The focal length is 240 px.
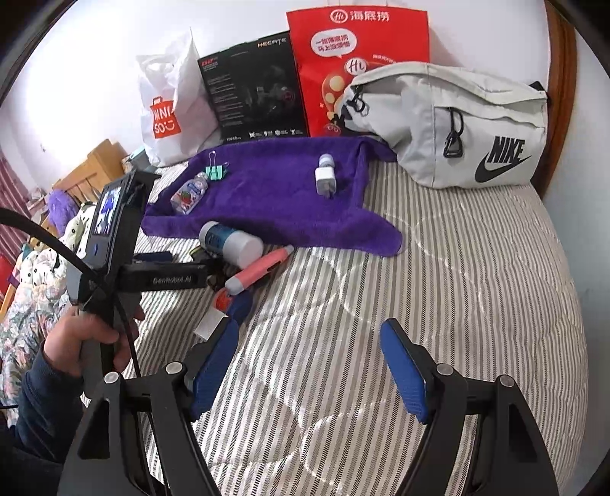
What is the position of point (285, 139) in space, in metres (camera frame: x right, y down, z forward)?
(-0.043, -0.213, 0.374)

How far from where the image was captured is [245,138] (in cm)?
47.2

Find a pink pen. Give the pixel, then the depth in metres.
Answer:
(263,269), 0.237 metres

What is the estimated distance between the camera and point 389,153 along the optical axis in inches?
13.20

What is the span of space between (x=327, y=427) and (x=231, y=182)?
1.241ft

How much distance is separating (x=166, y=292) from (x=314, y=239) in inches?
7.97

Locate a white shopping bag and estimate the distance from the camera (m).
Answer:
[171,107], 0.353 m

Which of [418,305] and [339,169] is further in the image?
[339,169]

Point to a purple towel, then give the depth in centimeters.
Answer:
(275, 198), 32.4 centimeters

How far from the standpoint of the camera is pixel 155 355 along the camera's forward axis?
21.0cm

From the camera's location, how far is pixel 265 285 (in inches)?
9.74

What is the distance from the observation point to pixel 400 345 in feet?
0.292

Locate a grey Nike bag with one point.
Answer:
(457,122)

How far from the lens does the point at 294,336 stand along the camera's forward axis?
0.208m

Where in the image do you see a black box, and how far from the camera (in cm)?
[251, 88], 36.4 cm

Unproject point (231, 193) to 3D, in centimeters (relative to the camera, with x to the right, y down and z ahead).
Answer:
(-12.7, -10.6, 35.2)

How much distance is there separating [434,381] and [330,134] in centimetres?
43.9

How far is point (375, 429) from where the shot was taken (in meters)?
0.147

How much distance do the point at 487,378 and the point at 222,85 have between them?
0.621 m

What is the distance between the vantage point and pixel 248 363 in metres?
0.198

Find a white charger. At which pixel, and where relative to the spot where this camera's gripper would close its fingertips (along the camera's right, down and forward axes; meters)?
(326, 181), offset (0.021, -0.139, 0.167)

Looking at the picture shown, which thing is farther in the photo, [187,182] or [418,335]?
[187,182]

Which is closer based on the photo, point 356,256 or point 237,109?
point 356,256
